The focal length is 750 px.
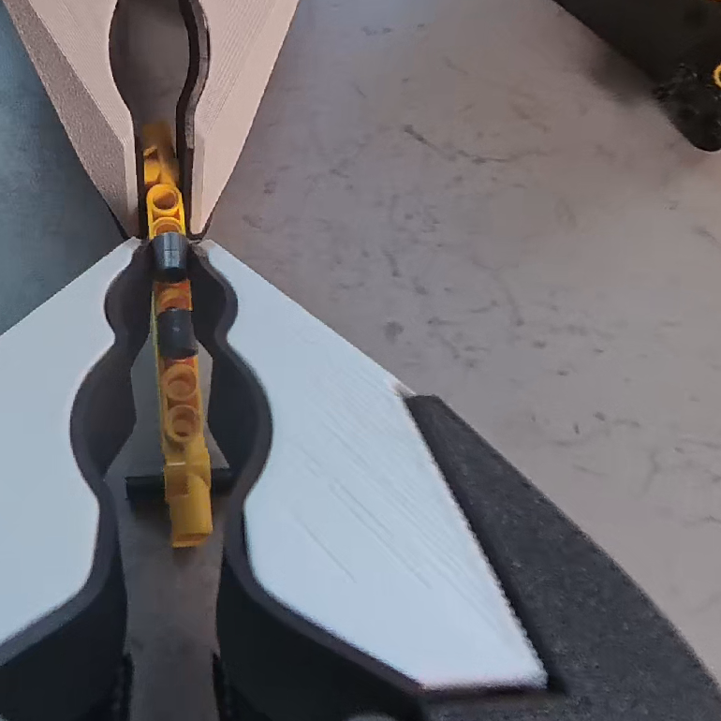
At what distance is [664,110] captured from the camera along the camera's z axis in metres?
0.225

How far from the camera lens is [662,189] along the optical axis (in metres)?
0.216

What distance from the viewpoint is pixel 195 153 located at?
14.8cm

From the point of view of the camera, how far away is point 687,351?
7.89 inches

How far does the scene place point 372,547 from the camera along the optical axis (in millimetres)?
79

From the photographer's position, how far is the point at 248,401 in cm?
10.0

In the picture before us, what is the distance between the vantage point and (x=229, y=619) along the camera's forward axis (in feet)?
0.253
